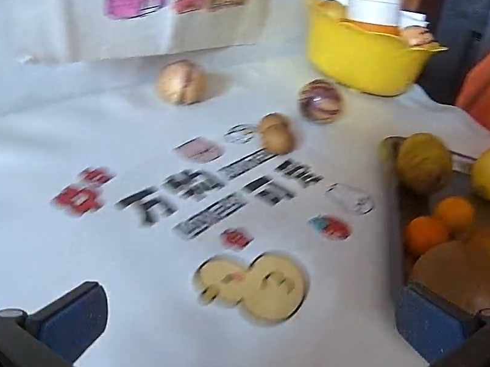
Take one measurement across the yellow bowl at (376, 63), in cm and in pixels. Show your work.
Physical size ≈ 16.8 cm
Edges: (308, 33), (420, 75)
Size in the image = √((420 − 308)² + (75 − 33)²) = 120 px
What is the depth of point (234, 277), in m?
0.26
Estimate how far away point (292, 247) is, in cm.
29.3
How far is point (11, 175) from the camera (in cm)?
27.5
